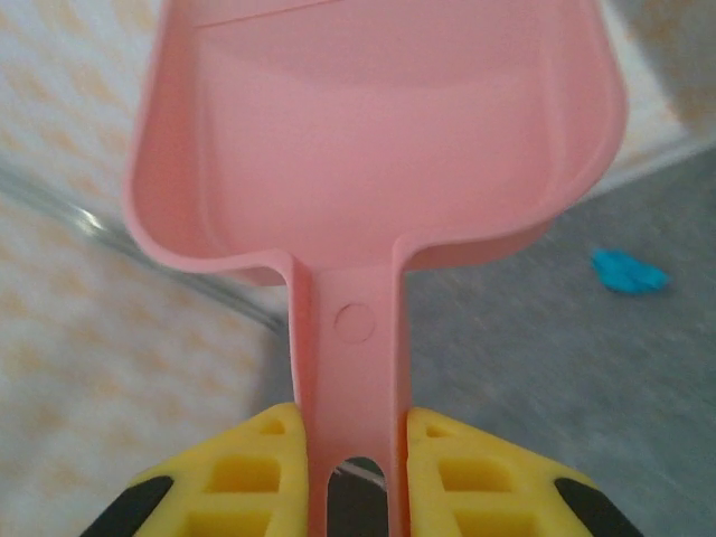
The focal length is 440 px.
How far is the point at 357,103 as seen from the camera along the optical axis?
151 mm

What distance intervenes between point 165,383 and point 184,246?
0.796 meters

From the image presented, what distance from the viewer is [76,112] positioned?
0.619m

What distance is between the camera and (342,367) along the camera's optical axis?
0.316 feet

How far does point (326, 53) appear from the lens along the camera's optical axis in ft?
0.519

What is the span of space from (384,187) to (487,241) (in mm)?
53

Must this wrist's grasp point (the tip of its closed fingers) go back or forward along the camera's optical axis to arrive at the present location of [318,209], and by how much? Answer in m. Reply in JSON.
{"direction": "forward", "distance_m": 0.051}

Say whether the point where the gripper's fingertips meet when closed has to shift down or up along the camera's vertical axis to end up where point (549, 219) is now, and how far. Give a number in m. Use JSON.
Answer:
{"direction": "up", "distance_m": 0.045}

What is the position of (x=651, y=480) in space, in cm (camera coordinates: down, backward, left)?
(19.4, -39.0, -26.1)

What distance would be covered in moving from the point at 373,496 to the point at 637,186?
0.527 metres

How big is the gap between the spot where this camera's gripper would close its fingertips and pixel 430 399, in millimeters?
539

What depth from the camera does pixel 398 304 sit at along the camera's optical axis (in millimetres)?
96

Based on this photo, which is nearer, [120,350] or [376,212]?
[376,212]

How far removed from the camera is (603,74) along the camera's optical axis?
10.4cm

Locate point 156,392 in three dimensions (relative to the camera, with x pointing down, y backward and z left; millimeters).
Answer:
(236, -806, 383)

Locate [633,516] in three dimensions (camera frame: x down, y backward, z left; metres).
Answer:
(0.224, -0.387, -0.242)

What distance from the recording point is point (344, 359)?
97mm

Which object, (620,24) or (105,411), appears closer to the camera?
(620,24)

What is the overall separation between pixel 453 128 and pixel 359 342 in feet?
0.271

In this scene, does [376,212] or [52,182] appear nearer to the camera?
[376,212]

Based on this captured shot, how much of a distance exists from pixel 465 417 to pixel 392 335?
0.504m

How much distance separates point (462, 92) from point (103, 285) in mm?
835

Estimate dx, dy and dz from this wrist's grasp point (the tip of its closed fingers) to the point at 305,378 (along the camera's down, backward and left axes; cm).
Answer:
(-1.1, -0.1, 1.3)

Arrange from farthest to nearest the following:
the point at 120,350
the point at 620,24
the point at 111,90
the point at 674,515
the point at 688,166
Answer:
the point at 120,350 → the point at 111,90 → the point at 688,166 → the point at 620,24 → the point at 674,515

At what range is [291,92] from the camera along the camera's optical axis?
157 mm

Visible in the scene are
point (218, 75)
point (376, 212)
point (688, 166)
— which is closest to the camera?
point (376, 212)

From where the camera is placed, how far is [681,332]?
0.431 m
